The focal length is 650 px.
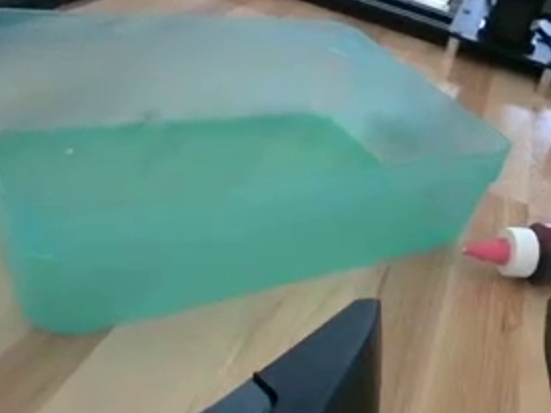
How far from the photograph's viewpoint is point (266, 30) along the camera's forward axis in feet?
1.47

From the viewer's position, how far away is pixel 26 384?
261mm

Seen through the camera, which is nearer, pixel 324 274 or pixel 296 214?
pixel 296 214

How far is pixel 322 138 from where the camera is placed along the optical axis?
46.3cm

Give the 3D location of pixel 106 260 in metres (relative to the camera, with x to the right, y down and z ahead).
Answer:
(-0.063, 0.021, 0.266)

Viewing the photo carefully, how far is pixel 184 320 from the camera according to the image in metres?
0.30

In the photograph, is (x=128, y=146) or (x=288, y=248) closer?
(x=288, y=248)

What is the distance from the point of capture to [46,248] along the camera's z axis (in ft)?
0.83

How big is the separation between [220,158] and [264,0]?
342 mm

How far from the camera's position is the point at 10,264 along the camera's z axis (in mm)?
267

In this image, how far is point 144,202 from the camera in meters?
0.37

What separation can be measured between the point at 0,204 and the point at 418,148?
25.6 cm

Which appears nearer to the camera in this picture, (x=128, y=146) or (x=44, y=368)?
(x=44, y=368)

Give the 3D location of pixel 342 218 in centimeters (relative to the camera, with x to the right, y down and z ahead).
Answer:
(3.3, 0.6, 31.6)

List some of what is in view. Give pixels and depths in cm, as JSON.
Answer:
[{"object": "tray", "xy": [206, 170], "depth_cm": 40.5}]

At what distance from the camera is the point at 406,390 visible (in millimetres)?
279

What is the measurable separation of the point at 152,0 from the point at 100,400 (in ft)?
1.50

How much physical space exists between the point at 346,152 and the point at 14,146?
19.9 cm
